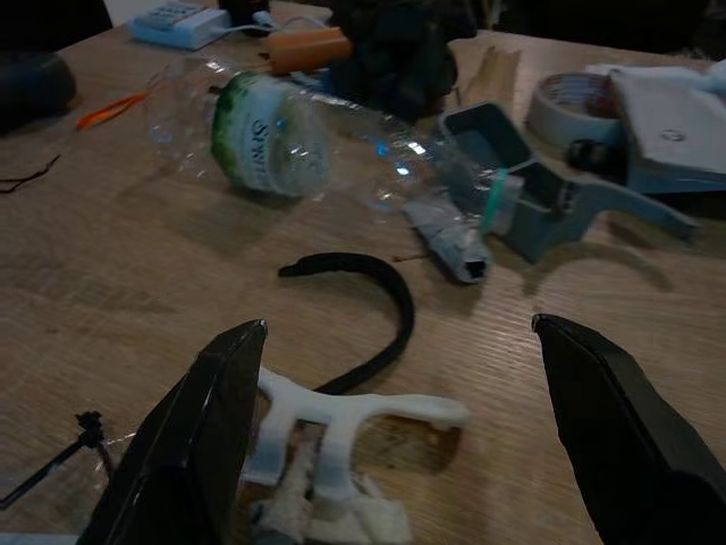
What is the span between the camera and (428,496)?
0.568ft

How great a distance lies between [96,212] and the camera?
0.312 metres

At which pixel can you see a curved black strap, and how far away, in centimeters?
[405,312], 24.1 centimeters

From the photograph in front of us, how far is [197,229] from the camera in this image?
29.9 centimetres

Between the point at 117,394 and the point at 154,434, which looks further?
the point at 117,394

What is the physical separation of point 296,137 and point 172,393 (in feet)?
0.738

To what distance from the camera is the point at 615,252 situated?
28.4 cm

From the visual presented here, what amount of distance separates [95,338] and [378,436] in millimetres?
151

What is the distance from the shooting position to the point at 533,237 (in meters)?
0.270

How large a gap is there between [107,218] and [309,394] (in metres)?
0.205

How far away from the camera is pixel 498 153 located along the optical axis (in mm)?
335

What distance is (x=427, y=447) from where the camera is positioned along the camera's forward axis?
0.617ft

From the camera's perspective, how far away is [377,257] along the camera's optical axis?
27.7 cm

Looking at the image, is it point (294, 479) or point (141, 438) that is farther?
point (294, 479)

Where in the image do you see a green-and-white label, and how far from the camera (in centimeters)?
(284,141), 27.9 centimeters

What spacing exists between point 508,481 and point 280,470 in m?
0.087

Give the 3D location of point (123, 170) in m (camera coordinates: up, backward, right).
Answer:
(0.074, -0.350, -0.184)

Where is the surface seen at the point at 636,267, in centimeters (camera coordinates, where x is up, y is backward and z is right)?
(0.0, -27.4, 16.4)

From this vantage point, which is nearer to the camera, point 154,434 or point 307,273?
point 154,434
